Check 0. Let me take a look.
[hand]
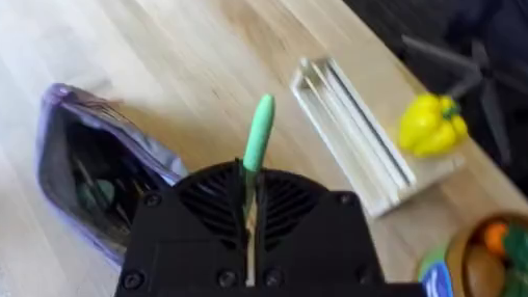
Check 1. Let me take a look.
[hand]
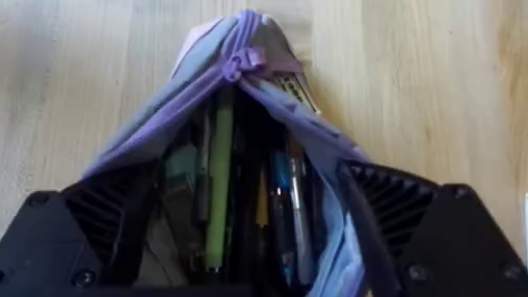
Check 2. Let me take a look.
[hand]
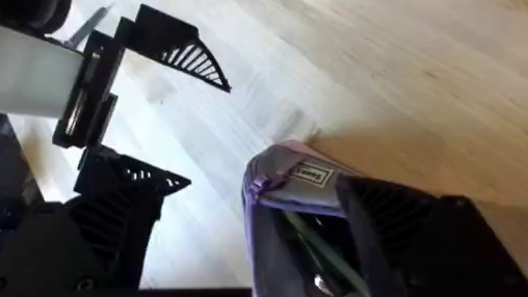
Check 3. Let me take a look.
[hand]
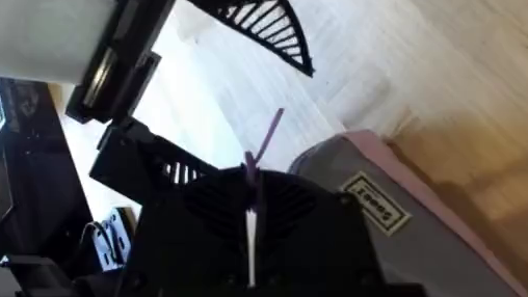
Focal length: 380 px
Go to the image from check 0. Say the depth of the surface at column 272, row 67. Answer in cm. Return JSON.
{"result_cm": 51}
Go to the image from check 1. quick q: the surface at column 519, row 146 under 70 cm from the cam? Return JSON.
{"result": true}
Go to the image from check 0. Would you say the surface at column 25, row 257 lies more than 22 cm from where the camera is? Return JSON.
{"result": true}
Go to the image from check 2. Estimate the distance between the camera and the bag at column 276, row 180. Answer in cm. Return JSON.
{"result_cm": 30}
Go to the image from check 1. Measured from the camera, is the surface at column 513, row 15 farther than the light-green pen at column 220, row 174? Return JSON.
{"result": true}
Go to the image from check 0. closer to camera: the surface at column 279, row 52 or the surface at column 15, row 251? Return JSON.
{"result": "surface at column 15, row 251"}
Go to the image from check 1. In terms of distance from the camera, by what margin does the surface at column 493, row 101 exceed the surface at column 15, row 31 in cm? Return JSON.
{"result_cm": 10}
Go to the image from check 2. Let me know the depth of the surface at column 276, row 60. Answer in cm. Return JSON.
{"result_cm": 43}
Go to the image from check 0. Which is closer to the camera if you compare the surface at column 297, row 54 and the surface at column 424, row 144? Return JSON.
{"result": "surface at column 424, row 144"}
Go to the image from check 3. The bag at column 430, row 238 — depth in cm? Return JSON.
{"result_cm": 21}
